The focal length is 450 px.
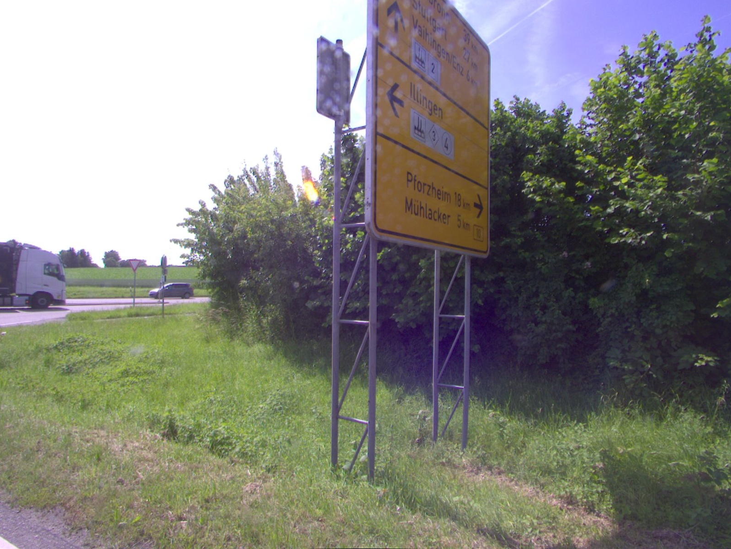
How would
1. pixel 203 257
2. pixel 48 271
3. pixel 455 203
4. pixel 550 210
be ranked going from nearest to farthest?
pixel 455 203
pixel 550 210
pixel 203 257
pixel 48 271

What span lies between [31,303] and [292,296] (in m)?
26.7

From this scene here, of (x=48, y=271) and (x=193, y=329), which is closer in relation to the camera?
(x=193, y=329)

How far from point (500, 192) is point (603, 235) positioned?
174cm

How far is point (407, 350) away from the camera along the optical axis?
9026 millimetres

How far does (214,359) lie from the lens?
9073 millimetres

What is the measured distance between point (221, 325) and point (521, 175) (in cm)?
871

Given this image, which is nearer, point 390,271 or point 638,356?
point 638,356

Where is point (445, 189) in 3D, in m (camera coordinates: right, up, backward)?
(0.84, 0.85, -4.73)

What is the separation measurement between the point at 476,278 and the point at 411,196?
379cm

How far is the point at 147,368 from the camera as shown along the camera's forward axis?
863 cm

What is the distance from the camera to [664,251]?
6.55 metres

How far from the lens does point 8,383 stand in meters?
7.58

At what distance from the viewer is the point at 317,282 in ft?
31.1

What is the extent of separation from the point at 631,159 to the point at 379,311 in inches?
193

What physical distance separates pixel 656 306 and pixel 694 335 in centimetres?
57

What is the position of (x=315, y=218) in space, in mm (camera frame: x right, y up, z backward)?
(-1126, 1196, -10019)

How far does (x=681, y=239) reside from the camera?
561 cm

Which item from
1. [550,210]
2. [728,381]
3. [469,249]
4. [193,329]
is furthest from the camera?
[193,329]

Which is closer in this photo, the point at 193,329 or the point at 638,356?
the point at 638,356

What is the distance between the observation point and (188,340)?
1248cm

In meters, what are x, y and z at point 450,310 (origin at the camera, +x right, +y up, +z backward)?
(1.44, -0.59, -7.64)

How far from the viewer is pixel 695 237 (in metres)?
5.64
